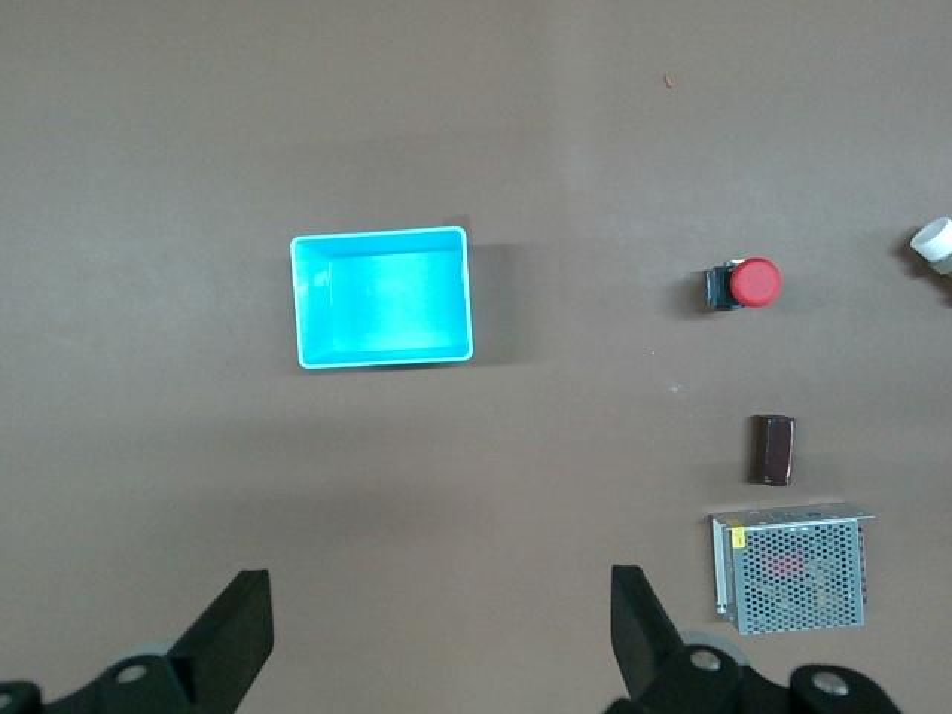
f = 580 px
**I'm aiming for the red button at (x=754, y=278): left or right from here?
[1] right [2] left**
[1]

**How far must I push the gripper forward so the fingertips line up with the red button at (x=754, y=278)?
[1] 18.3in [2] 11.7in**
[2]

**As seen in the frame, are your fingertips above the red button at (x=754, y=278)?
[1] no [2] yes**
[1]

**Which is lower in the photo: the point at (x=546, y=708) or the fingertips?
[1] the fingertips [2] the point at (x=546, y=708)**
[2]

